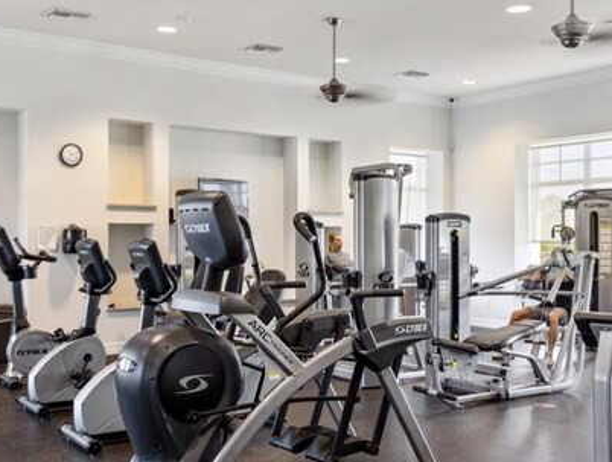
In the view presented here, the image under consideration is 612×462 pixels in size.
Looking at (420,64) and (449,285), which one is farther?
(420,64)

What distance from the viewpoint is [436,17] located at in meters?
7.18

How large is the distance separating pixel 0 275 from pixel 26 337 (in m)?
1.97

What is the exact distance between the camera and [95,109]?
813 cm

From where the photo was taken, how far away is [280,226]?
32.5 ft

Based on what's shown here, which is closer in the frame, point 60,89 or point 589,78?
point 60,89

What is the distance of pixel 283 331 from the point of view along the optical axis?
4.57 metres

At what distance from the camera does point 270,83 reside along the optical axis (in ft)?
31.2

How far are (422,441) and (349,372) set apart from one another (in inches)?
110

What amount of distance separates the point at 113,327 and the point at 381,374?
4.98 meters

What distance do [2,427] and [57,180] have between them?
11.1 ft

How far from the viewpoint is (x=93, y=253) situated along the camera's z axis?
5580 mm

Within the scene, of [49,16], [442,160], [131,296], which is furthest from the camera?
[442,160]

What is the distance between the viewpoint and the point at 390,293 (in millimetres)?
4159

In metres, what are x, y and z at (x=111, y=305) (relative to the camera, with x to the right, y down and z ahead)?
(-2.15, 0.82, 8.33)

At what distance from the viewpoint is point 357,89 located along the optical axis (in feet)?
33.2

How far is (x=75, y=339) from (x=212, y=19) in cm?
332

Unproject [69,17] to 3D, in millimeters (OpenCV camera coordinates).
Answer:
(-2229, -2006, 7092)

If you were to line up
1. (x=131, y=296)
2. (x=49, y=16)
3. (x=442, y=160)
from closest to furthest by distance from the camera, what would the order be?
(x=49, y=16), (x=131, y=296), (x=442, y=160)

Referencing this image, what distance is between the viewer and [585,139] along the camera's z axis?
10.00 metres

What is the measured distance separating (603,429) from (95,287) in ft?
12.0

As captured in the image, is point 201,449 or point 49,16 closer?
point 201,449

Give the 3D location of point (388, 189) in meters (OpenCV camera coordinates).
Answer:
(0.72, -0.36, 6.62)
